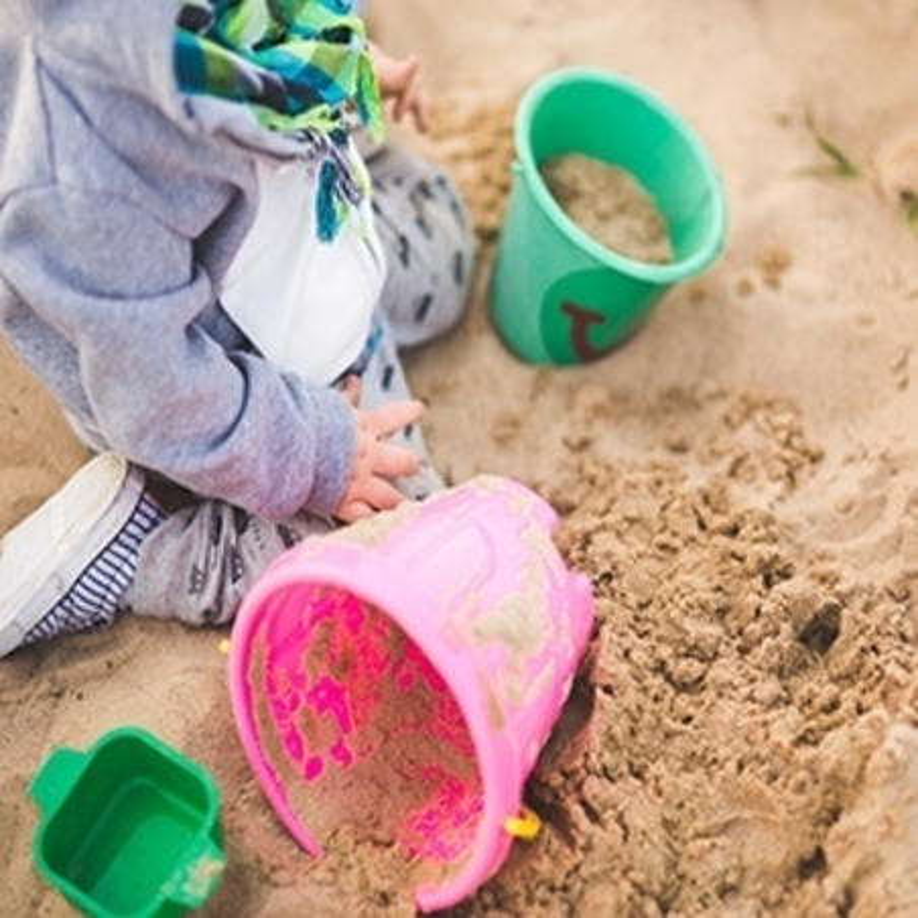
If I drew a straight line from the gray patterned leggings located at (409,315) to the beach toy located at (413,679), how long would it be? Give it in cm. 25.6 cm
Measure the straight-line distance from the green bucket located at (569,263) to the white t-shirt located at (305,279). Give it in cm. 18.7 cm
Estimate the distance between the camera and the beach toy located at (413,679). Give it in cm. 113.6 cm
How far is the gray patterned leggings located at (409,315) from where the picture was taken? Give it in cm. 130.1 cm
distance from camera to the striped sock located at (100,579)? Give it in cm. 114.5 cm
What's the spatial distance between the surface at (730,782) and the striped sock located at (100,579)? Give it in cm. 33.6 cm
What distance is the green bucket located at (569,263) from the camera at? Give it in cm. 125.1 cm
